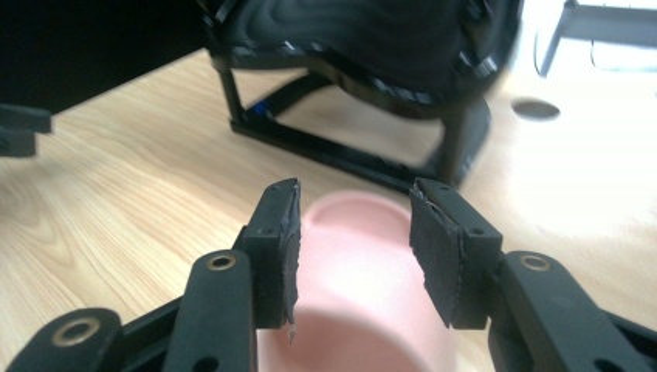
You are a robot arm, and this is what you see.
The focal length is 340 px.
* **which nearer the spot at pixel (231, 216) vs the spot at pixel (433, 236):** spot at pixel (433, 236)
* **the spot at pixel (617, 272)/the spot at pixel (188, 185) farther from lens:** spot at pixel (188, 185)
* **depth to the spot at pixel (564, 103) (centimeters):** 38.5
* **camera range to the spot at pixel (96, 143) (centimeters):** 41.2
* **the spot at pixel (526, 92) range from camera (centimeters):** 40.8
